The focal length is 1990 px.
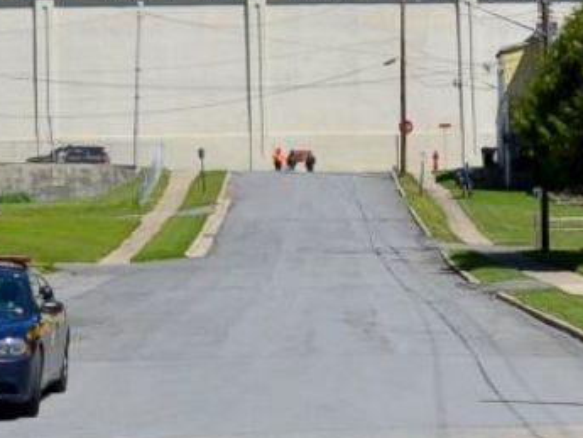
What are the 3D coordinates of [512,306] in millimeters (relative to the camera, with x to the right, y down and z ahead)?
(4687, 1861, 41873)

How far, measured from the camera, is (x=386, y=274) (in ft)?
172

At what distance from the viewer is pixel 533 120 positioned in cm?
5713

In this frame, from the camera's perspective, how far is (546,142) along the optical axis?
5533cm

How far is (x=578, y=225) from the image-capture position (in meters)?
68.8

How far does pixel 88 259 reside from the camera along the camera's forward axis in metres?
58.5

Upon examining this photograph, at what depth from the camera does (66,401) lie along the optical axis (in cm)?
2509

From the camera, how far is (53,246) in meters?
61.3

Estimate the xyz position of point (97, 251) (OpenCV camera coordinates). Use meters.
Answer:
(-5.91, 0.98, 61.00)

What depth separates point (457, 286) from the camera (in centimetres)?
4923

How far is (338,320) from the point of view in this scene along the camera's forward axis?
126 ft

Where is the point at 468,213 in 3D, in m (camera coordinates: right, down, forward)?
(6.81, -0.20, 76.05)
